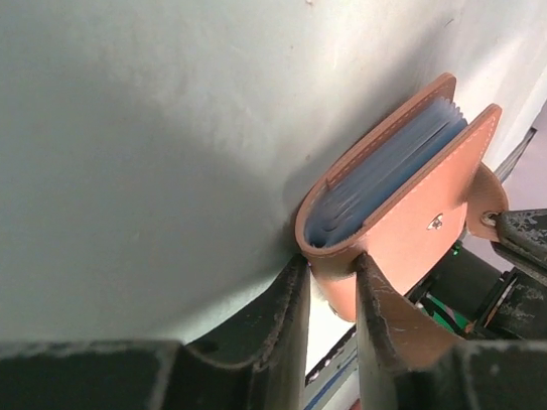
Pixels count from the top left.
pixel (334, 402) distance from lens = 41.6 centimeters
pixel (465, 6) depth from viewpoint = 13.8 centimeters
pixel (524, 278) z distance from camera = 38.8 centimeters
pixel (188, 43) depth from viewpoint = 6.7 centimeters
